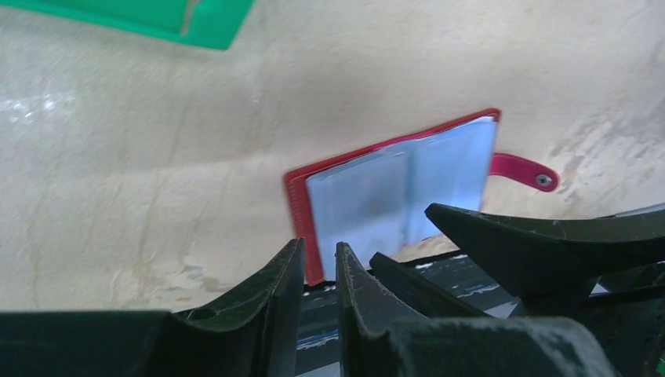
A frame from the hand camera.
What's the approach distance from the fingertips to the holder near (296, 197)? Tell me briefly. I'd say 5.3 cm.
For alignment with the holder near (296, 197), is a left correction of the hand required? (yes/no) Yes.
